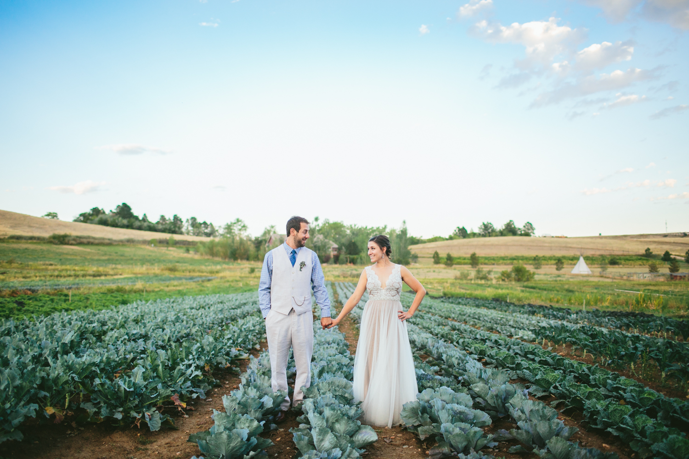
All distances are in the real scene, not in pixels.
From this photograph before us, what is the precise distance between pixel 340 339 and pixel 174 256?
47038 mm

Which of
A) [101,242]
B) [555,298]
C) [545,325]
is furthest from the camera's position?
[101,242]

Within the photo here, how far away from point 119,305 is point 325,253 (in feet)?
144

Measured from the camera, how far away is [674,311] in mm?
12523

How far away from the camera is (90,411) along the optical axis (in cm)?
331

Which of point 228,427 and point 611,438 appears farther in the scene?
point 611,438

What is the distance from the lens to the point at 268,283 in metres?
3.75

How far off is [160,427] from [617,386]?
17.7 ft

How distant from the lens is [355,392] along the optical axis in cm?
380

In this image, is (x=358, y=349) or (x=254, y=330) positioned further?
(x=254, y=330)

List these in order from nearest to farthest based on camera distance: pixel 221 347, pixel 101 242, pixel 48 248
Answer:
pixel 221 347 < pixel 48 248 < pixel 101 242

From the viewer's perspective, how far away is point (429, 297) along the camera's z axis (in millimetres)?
23094

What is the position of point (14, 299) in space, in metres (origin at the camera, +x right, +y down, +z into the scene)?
(-11.08, 2.35, 10.76)

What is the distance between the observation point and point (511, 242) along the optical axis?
60.1 meters

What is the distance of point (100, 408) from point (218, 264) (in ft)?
152

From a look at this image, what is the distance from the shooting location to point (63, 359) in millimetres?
3623

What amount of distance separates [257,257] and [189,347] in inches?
1957

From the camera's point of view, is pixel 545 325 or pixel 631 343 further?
pixel 545 325

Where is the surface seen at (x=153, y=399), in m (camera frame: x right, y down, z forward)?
(-2.12, 1.88, 3.55)

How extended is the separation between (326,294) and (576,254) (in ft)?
150

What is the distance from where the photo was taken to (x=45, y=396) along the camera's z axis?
11.1ft

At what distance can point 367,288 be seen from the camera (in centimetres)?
397

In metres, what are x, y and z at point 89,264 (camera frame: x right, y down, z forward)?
(-20.09, 2.77, 25.22)
